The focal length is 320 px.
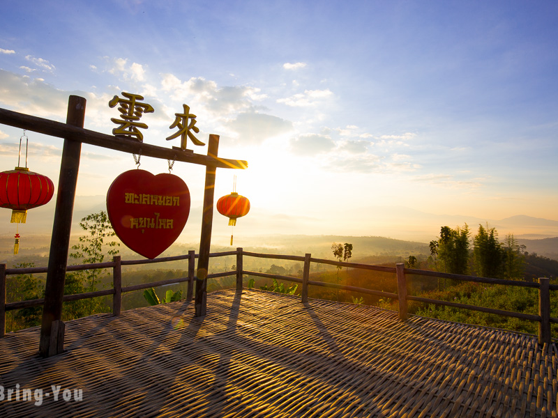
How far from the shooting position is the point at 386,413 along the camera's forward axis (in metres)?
2.77

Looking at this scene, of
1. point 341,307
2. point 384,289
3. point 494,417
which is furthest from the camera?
point 384,289

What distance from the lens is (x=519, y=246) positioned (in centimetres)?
3118

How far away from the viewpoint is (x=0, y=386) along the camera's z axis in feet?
9.89

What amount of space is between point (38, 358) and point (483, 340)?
5765 millimetres

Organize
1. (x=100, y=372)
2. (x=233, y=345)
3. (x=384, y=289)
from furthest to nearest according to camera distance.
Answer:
(x=384, y=289) → (x=233, y=345) → (x=100, y=372)

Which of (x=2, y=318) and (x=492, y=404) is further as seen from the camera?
(x=2, y=318)

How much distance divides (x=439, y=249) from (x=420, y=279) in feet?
20.8

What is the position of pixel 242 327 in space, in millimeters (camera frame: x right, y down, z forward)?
(-567, 1837, 4965)

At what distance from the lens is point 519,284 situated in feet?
14.9

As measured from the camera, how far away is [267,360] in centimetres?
376

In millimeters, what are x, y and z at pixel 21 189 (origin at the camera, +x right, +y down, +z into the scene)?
(-3292, -243, 4116)

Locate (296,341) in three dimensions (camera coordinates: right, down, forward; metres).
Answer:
(0.25, 1.84, 4.44)

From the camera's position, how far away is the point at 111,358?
3720 mm

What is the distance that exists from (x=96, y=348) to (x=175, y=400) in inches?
68.7

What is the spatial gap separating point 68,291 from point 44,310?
52.2 feet

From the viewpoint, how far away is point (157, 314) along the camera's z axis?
5.53 m

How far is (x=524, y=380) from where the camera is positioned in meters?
3.37

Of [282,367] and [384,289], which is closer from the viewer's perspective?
[282,367]

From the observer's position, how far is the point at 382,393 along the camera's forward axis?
3086 mm

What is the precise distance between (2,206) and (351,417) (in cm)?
472

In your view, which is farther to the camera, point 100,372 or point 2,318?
point 2,318

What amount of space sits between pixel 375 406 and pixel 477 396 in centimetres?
106
